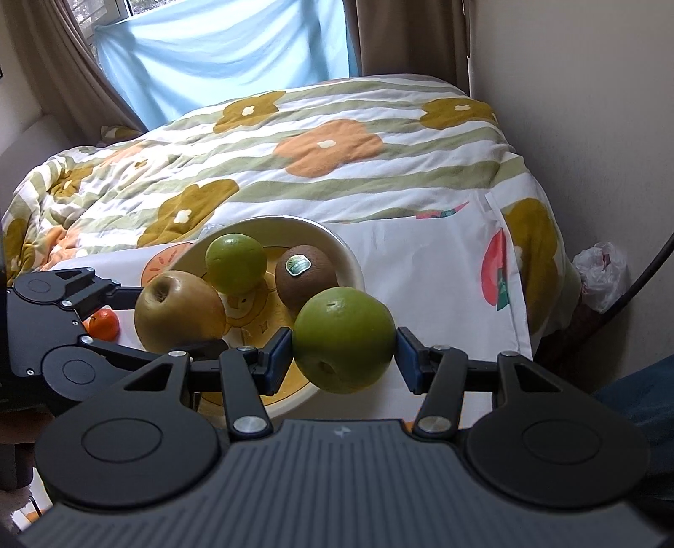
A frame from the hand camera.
Suppose a sound pulse were emitted from the camera. Which would it hit later, the green apple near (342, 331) or the kiwi?
The kiwi

Suppose someone stood far beyond both objects, looking straight back toward the camera. Which would be farther from them, the kiwi or the green apple?
The green apple

